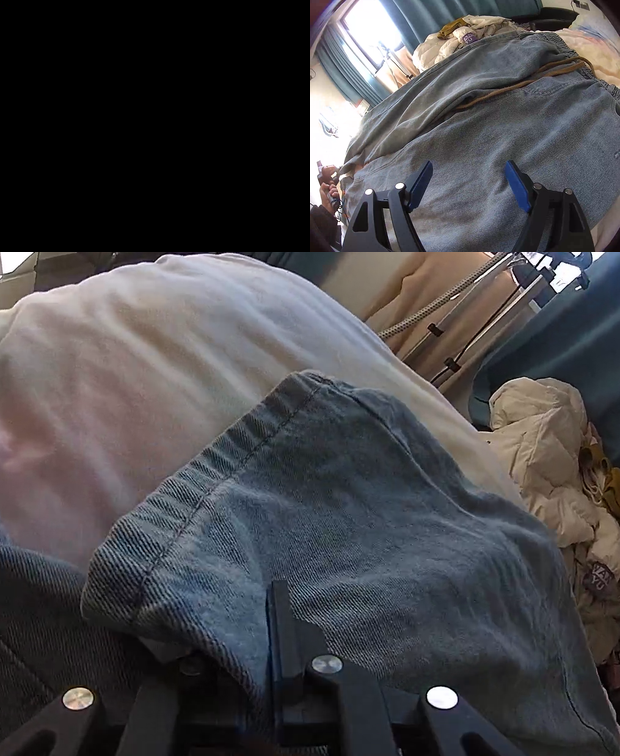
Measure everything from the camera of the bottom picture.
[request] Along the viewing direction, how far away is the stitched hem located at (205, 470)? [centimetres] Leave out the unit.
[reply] 13.7
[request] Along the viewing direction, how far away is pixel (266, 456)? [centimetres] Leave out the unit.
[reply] 15.8
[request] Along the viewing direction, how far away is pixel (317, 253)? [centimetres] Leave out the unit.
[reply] 112.9
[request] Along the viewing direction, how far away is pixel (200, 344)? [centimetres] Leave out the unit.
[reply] 18.6
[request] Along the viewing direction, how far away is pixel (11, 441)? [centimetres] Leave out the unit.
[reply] 11.0
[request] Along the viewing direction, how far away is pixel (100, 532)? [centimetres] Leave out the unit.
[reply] 11.8
